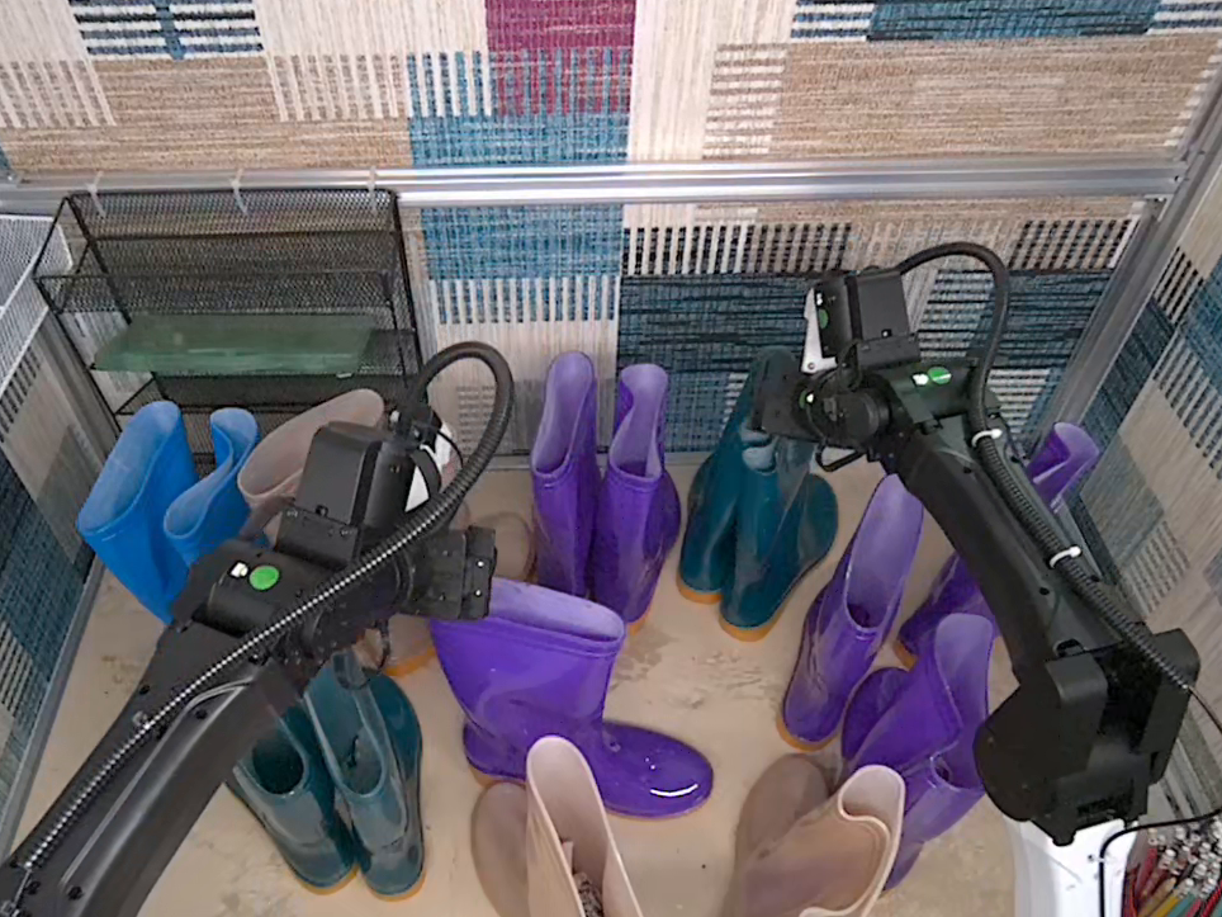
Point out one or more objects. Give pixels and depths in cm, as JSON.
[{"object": "beige boot lying behind", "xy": [839, 841], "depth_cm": 65.3}, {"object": "large teal rain boot", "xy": [379, 786], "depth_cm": 66.3}, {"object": "blue rain boot standing", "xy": [141, 480], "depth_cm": 84.4}, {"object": "beige short rain boot", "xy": [546, 836], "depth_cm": 63.9}, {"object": "slim teal rain boot", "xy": [293, 793], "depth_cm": 66.3}, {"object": "purple tall rain boot", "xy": [565, 478], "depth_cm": 86.4}]
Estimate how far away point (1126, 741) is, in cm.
57.9
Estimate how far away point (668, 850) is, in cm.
91.5
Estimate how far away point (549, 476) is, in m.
0.861
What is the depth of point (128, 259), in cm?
103.6
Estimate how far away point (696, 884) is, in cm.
90.9
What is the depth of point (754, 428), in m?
0.839
